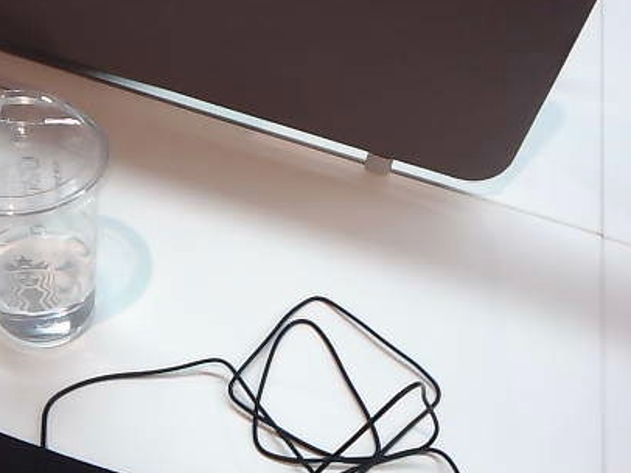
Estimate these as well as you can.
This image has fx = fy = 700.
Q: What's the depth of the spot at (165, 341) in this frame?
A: 47.9 centimeters.
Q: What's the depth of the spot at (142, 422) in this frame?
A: 43.6 centimeters.
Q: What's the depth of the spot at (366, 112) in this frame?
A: 58.5 centimeters.
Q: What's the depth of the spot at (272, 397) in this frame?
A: 46.4 centimeters.
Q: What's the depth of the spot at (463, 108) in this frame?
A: 55.4 centimeters.
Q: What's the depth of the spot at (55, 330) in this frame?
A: 44.6 centimeters.
